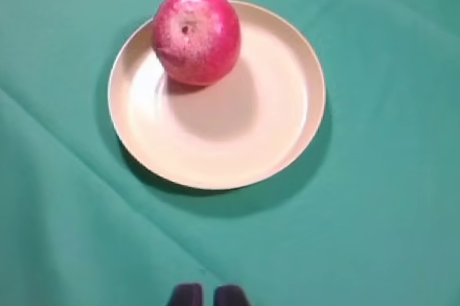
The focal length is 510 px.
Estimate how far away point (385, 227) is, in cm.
41.4
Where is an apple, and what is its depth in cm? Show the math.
Location: (198, 34)
Opposite edges: (153, 40), (240, 33)
Size in the image = sqrt((240 - 153)^2 + (40 - 33)^2) = 87 px
Physical size ≈ 7.0 cm
Depth = focal length * physical size / size in the image = 510 * 7.0 / 87 = 41.0 cm
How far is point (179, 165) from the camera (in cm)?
43.2
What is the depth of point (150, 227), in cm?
42.0
